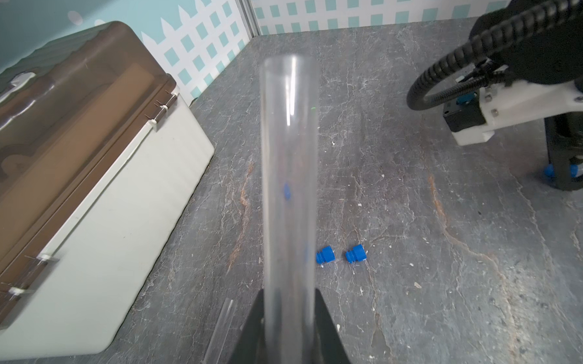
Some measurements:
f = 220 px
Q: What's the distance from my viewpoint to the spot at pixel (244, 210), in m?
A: 0.329 m
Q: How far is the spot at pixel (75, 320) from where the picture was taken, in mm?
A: 219 mm
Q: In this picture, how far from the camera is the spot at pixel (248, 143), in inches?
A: 16.4 in
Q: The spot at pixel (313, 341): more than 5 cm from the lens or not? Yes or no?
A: Yes
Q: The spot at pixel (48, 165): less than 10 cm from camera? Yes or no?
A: No
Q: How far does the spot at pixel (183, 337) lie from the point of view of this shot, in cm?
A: 25.1 cm
